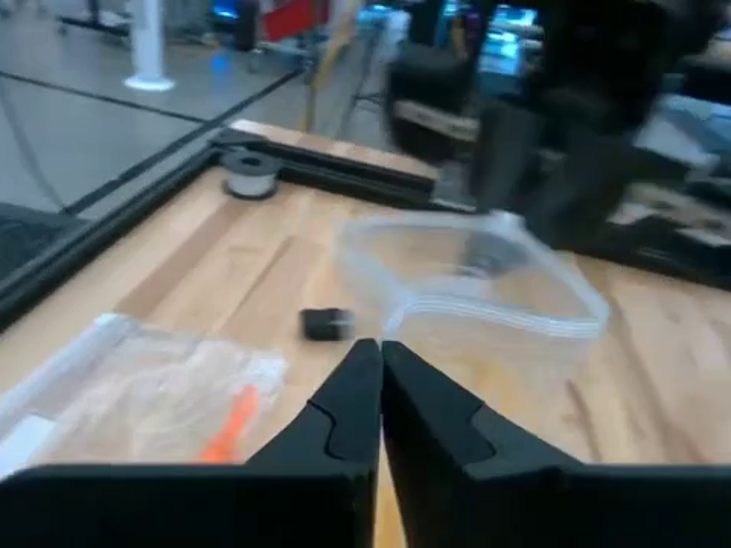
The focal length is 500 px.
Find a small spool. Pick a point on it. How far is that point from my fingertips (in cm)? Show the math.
Where the fingertips would meet: pixel (380, 365), depth ≈ 11.0 cm
Small spool: pixel (250, 177), depth ≈ 56.9 cm
Ahead = object depth - fingertip depth = 56.9 - 11.0 = 45.9 cm
Right of the fingertips ≈ -10.7 cm
Down from the fingertips ≈ -13.6 cm
Straight-line distance = √(ahead² + right² + down²) = √(45.9² + (-10.7)² + (-13.6)²) = 49.1 cm
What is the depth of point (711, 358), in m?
0.46
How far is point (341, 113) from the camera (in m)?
2.99
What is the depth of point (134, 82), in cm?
333.9
